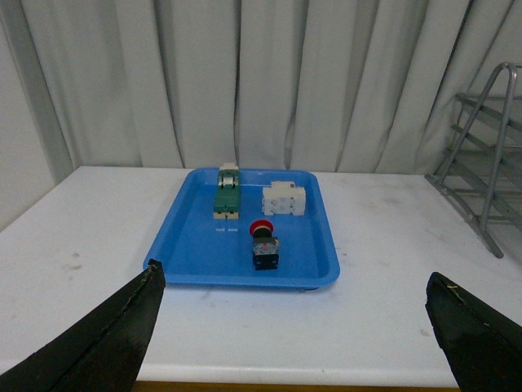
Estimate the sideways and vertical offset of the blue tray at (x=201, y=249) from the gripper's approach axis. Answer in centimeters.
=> 10.0 cm to the left and 24.9 cm down
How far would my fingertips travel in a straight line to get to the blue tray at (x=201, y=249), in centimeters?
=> 42.0 cm
